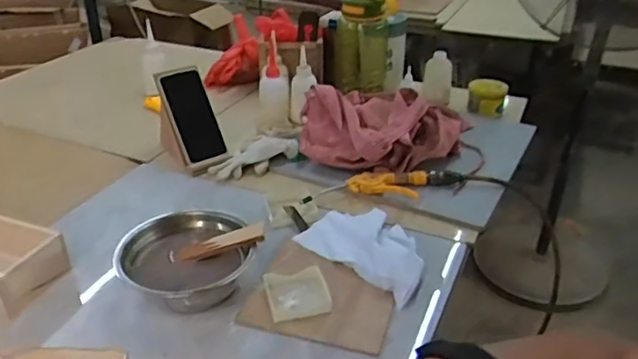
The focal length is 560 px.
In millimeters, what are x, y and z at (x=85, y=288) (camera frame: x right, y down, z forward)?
(-322, 151, 778)

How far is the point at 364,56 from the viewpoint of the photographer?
3.944 feet

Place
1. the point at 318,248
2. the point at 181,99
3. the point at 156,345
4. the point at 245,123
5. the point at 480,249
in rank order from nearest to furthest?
the point at 156,345 → the point at 318,248 → the point at 181,99 → the point at 245,123 → the point at 480,249

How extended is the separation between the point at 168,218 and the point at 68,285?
6.21 inches

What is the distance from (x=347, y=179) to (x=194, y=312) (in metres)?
0.368

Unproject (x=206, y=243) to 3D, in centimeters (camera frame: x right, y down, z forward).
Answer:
(-15.1, 8.6, 75.5)

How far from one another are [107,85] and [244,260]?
2.712 ft

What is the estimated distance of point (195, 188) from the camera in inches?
38.60

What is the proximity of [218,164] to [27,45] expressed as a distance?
181.4cm

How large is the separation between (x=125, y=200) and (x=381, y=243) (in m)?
0.440

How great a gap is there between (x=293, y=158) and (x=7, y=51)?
1915 millimetres

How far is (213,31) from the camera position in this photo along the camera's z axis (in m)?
2.624

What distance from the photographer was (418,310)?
72.3 cm

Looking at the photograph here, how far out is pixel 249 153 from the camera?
1.031 metres

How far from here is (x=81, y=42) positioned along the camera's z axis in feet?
7.962

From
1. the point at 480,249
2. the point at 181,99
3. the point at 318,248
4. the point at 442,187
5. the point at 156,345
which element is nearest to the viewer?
the point at 156,345

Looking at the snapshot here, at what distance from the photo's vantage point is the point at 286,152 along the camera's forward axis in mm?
1038

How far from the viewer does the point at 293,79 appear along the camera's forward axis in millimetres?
1215

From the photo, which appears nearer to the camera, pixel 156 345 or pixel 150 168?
pixel 156 345

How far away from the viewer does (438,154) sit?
3.394 ft

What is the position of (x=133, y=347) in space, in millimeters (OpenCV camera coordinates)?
(-216, 195, 656)

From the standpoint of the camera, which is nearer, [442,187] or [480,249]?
[442,187]

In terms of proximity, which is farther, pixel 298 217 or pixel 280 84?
pixel 280 84
